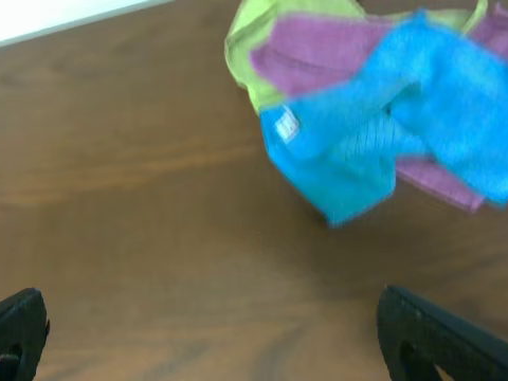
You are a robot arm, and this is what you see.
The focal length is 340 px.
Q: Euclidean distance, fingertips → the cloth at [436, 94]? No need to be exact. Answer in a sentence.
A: The cloth at [436, 94] sits 37 cm from the gripper's fingertips.
